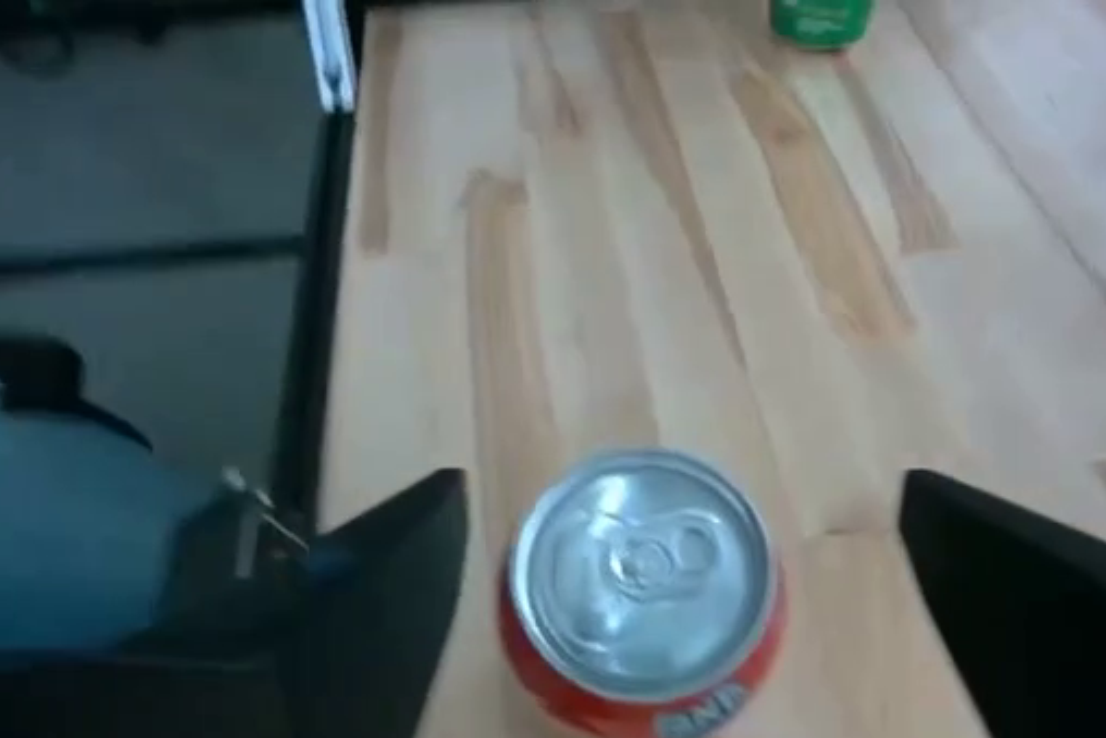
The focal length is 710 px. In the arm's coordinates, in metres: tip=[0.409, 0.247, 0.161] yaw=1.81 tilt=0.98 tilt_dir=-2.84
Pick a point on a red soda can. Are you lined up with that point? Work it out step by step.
Red soda can: pixel (645, 584)
Where the gripper would land if lowered straight down: (705, 598)
Offset right in the image ≈ -0.012 m
Offset up in the image ≈ 0.003 m
Image right, in the arm's axes = (cos(yaw), sin(yaw)) = (cos(1.81), sin(1.81)) = (-0.237, 0.972)
Image up, in the arm's axes = (-sin(yaw), cos(yaw)) = (-0.972, -0.237)
Move = offset right × image right + offset up × image up = -0.012 × (-0.237, 0.972) + 0.003 × (-0.972, -0.237) = (0.000, -0.012) m
New position = tip + move = (0.409, 0.247) + (0.000, -0.012) = (0.409, 0.235) m
Distance to move = √(0.000² + (-0.012)²) = 0.012 m
Lined up (within 0.02 m)? 0.012 < 0.02, so yes
